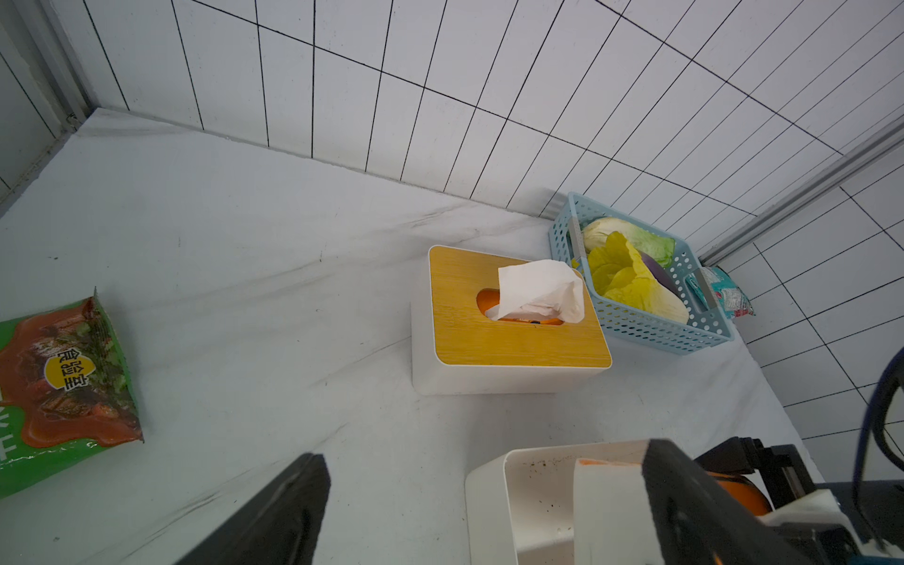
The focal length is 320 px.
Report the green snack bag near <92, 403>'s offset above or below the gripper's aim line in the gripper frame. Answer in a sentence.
Move 3.3 inches down.
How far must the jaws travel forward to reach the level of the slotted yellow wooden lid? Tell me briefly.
Something like 7.3 inches.
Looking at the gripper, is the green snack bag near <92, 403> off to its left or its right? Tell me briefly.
Hmm, left.
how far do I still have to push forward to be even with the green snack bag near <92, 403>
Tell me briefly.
Something like 4.1 inches.
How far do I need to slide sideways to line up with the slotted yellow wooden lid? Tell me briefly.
Estimate: 0.3 inches to the right.
